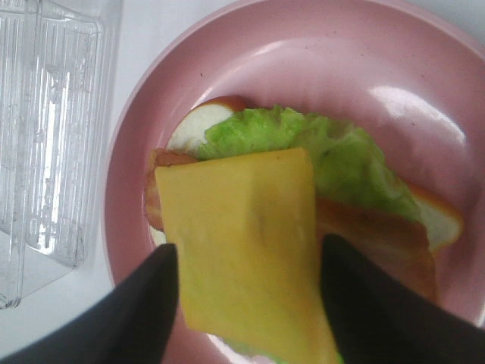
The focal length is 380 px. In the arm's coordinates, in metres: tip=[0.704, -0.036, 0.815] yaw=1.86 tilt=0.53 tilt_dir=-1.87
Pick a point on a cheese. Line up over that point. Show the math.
Cheese: at (238, 214)
Where the gripper would land: (263, 252)
Offset right in the picture ≈ -0.010 m
Offset up in the picture ≈ 0.012 m
Picture right, in the arm's axes = (cos(yaw), sin(yaw)) = (cos(1.86), sin(1.86)) = (-0.285, 0.958)
Picture up, in the arm's axes = (-sin(yaw), cos(yaw)) = (-0.958, -0.285)
Move = offset right * picture right + offset up * picture up = -0.010 * (-0.285, 0.958) + 0.012 * (-0.958, -0.285) = (-0.009, -0.013) m
Goal = tip + move = (0.704, -0.036) + (-0.009, -0.013) = (0.695, -0.049) m
Distance to move = sqrt((-0.009)^2 + (-0.013)^2) = 0.016 m
Lined up already (within 0.02 m)? 0.016 < 0.02, so yes
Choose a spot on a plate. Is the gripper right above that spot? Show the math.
Plate: at (384, 66)
Where the gripper would land: (263, 252)
Offset right in the picture ≈ 0.035 m
Offset up in the picture ≈ 0.069 m
Picture right, in the arm's axes = (cos(yaw), sin(yaw)) = (cos(1.86), sin(1.86)) = (-0.285, 0.958)
Picture up, in the arm's axes = (-sin(yaw), cos(yaw)) = (-0.958, -0.285)
Move = offset right * picture right + offset up * picture up = 0.035 * (-0.285, 0.958) + 0.069 * (-0.958, -0.285) = (-0.076, 0.014) m
Goal = tip + move = (0.704, -0.036) + (-0.076, 0.014) = (0.628, -0.022) m
Distance to move = sqrt((-0.076)^2 + 0.014^2) = 0.077 m
Lined up (within 0.02 m)? 0.077 >= 0.02, so no
